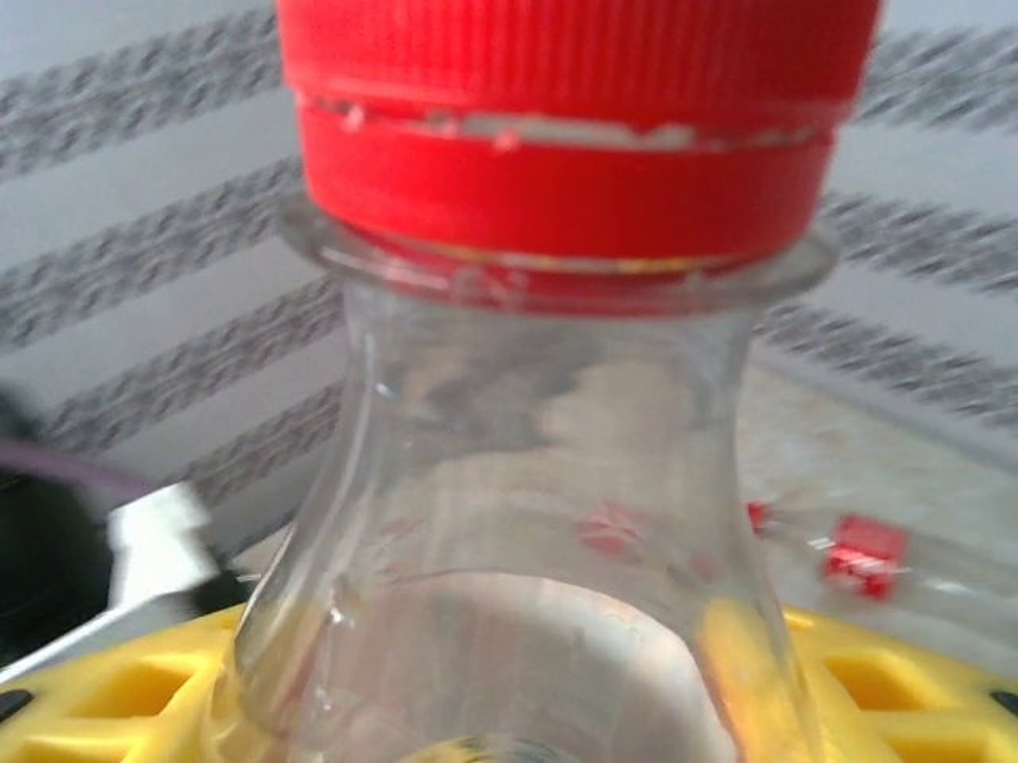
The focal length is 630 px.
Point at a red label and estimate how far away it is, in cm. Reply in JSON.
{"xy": [867, 549], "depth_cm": 48.4}
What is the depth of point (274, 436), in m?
0.770
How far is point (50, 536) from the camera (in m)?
0.192
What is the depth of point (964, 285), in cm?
53.8
